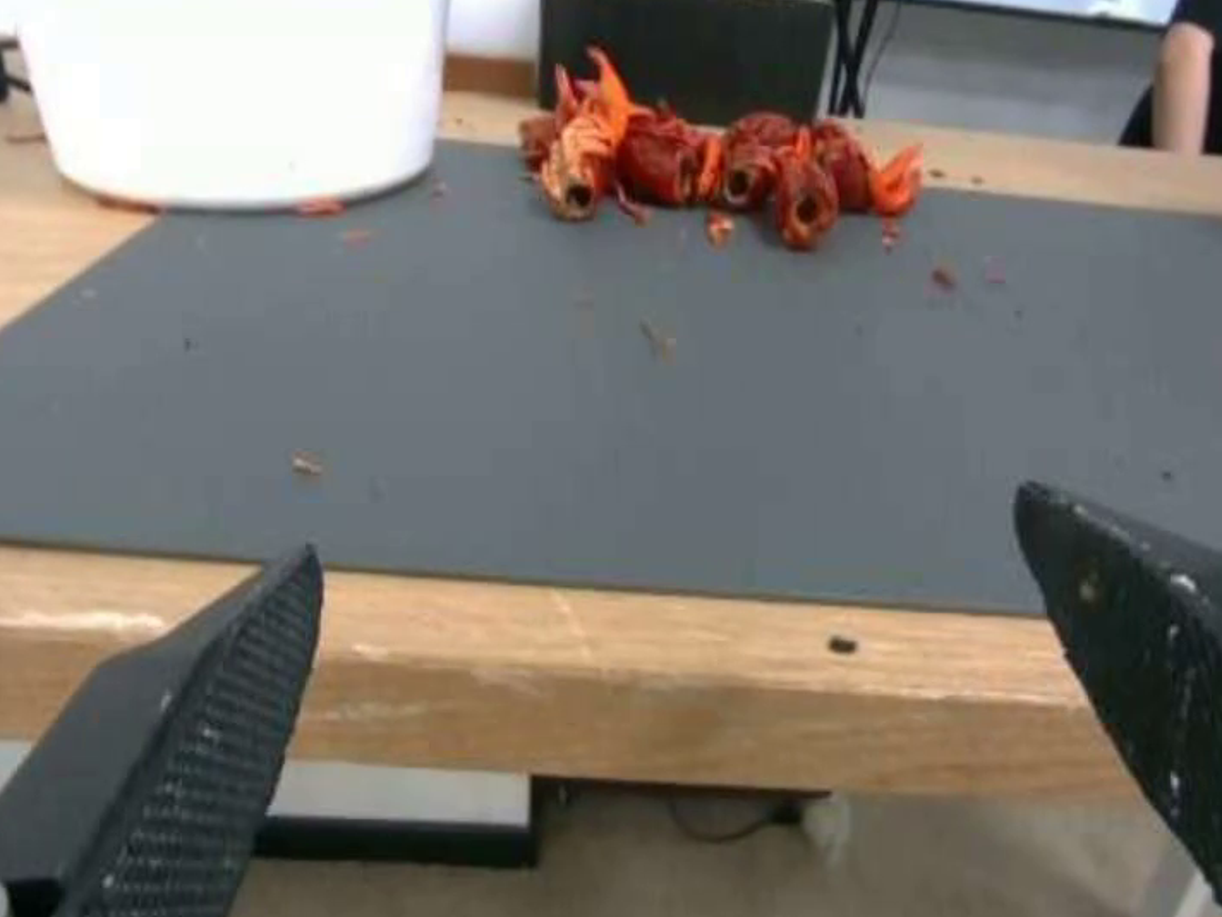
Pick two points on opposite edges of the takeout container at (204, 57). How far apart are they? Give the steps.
Physical size ≈ 18.2 cm
Opposite edges: (27, 60), (444, 54)
Size in pixels = √((444 - 27)² + (60 - 54)²) = 417 px
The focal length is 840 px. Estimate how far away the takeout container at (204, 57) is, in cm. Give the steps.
Distance from the camera = focal length · physical size / size in pixels = 840 · 18.2 / 417 = 36.7 cm
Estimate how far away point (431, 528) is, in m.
0.20
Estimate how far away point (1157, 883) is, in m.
1.09
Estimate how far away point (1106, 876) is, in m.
1.18
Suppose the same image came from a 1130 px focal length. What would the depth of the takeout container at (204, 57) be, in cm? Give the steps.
Distance from the camera = focal length · physical size / size in pixels = 1130 · 18.2 / 417 = 49.3 cm
